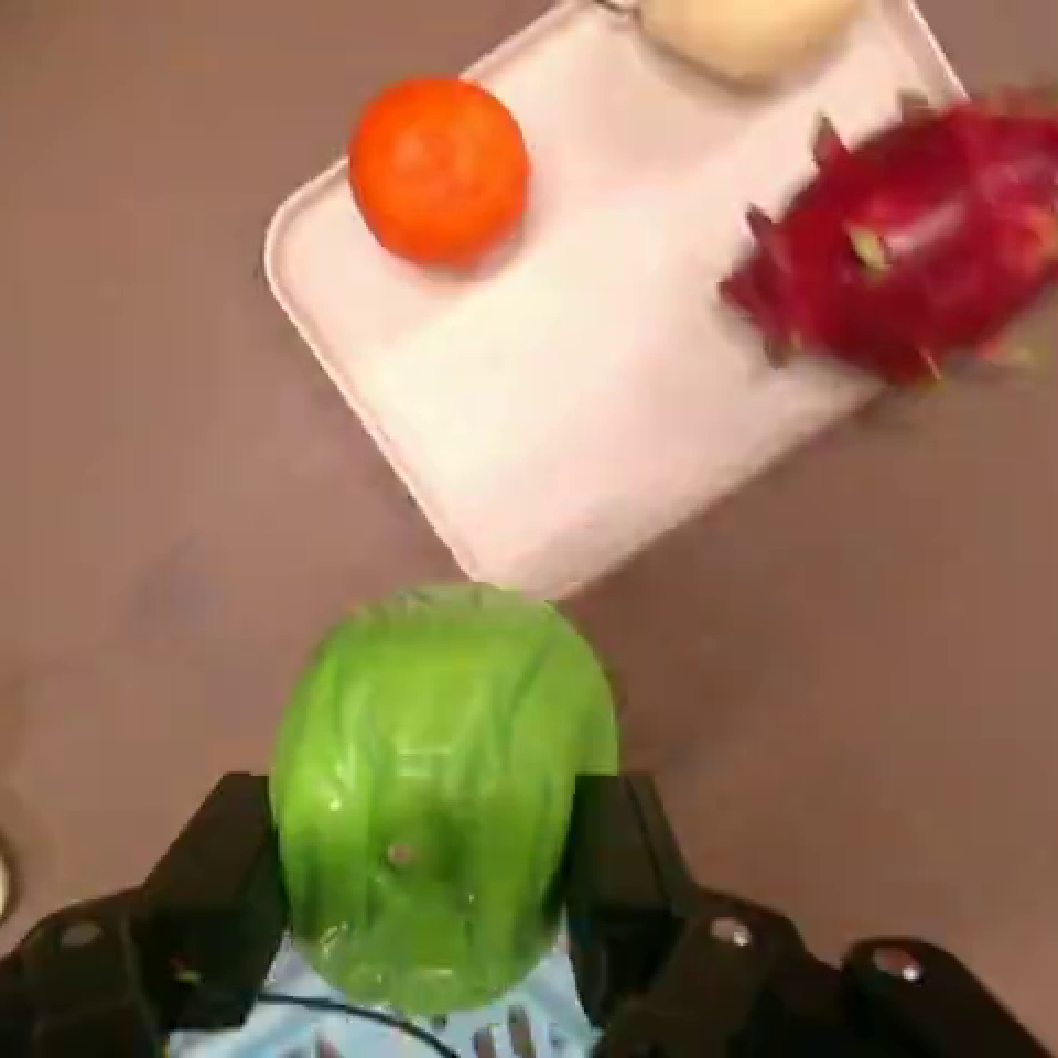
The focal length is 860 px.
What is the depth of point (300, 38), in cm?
38.3
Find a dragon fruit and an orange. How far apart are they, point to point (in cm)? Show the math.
Dragon fruit: pixel (931, 203), depth ≈ 30.5 cm
Orange: pixel (439, 166), depth ≈ 32.0 cm
Offset across the image ≈ 17.9 cm
Depth offset = 32.0 − 30.5 = 1.5 cm
Distance = √(offset across the image² + depth offset²) = √(17.9² + 1.5²) = 18.0 cm
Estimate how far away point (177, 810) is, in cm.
42.0
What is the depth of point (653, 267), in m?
0.392
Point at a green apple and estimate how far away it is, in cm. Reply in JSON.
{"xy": [439, 792], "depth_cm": 11.8}
